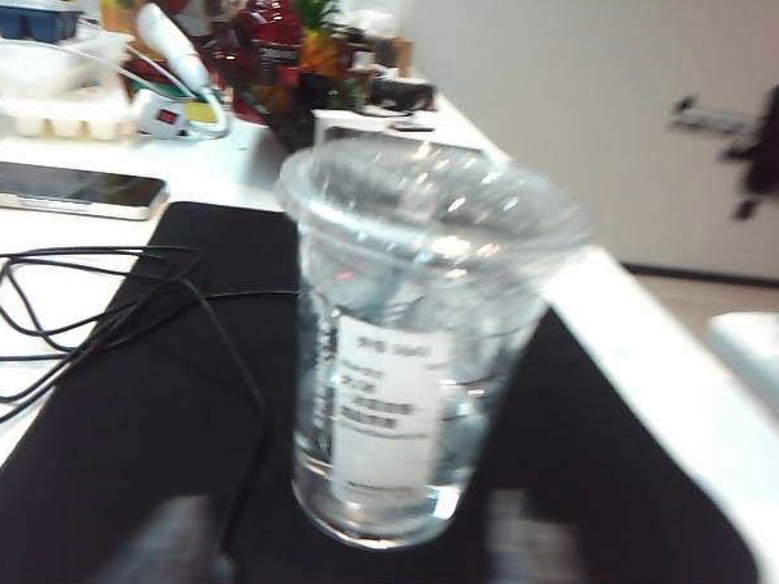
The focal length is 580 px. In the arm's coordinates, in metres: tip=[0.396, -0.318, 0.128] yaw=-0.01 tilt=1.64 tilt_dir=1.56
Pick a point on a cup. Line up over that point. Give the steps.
Cup: pixel (420, 348)
Going straight down, the gripper lands: below the image
Error right in the image ≈ 0.013 m
Error up in the image ≈ 0.066 m
Image right, in the arm's axes = (cos(yaw), sin(yaw)) = (cos(-0.01), sin(-0.01)) = (1.000, -0.010)
Image up, in the arm's axes = (-sin(yaw), cos(yaw)) = (0.010, 1.000)
Move = error right × image right + error up × image up = 0.013 × (1.000, -0.010) + 0.066 × (0.010, 1.000) = (0.014, 0.066) m
New position = tip + move = (0.396, -0.318) + (0.014, 0.066) = (0.410, -0.252) m
Distance to move = √(0.014² + 0.066²) = 0.067 m
Lined up already (within 0.02 m)? 0.067 ≥ 0.02, so no
